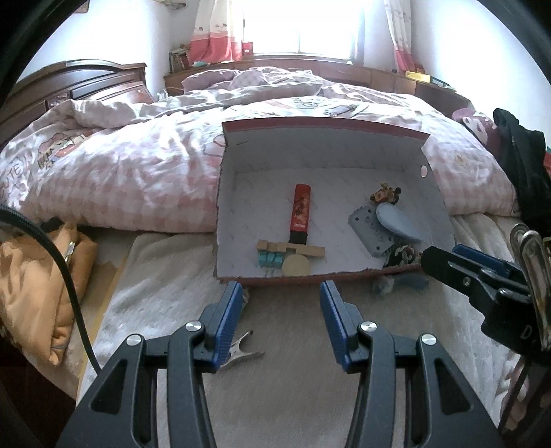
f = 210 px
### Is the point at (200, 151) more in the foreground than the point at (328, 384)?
No

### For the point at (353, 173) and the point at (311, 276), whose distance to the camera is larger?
point at (353, 173)

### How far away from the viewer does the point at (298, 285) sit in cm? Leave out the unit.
22.3

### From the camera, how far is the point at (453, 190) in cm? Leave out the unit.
27.1

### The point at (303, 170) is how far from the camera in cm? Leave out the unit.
28.9

